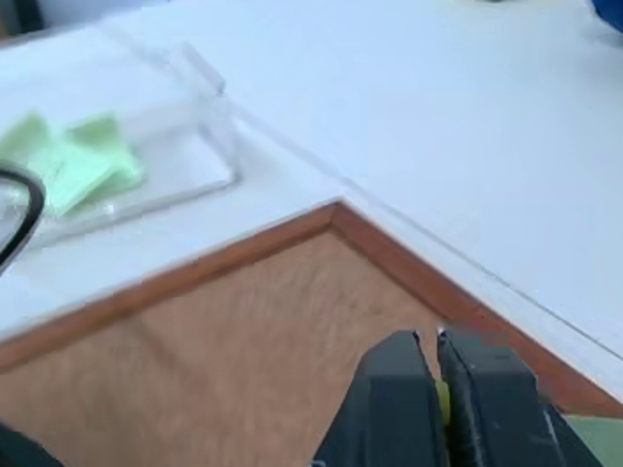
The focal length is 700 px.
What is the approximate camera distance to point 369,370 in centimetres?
7.8

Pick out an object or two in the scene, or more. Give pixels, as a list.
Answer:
- tiny yellow pushpin [441,390]

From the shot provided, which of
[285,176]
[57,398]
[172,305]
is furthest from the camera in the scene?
[285,176]

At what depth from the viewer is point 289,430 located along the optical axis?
0.775 feet

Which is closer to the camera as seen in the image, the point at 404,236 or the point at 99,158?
the point at 404,236

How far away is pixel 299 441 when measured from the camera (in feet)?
0.760

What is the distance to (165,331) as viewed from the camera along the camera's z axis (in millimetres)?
290

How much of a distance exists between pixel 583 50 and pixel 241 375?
0.399 meters

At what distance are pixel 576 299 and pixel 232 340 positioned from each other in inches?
5.72

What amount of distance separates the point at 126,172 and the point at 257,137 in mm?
86

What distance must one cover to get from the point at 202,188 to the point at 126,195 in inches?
1.76

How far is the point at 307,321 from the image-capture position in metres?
0.286

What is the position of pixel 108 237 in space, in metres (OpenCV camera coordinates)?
(-0.108, 0.003, 0.378)

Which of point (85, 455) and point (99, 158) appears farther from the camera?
point (99, 158)

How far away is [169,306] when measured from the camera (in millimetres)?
305

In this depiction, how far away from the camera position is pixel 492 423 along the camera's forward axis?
68mm

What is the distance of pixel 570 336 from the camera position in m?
0.266

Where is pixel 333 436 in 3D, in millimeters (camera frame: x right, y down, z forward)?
(2, 22, 72)
